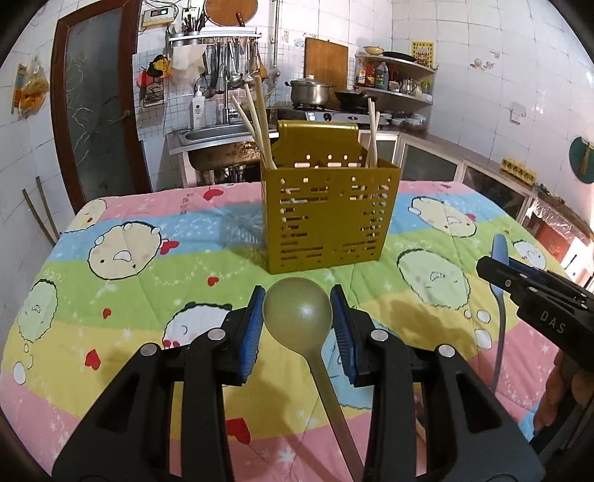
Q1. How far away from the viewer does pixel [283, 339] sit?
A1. Pixel [283, 339] sits about 11.1 centimeters away.

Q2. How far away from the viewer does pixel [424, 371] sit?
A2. Pixel [424, 371] sits about 6.1 centimeters away.

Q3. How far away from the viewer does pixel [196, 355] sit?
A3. Pixel [196, 355] sits about 6.5 centimeters away.

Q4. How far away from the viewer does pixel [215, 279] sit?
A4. Pixel [215, 279] sits about 25.4 centimeters away.

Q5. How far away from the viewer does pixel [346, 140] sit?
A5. Pixel [346, 140] sits about 27.2 centimeters away.

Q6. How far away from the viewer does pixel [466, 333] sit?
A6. Pixel [466, 333] sits about 19.0 centimeters away.

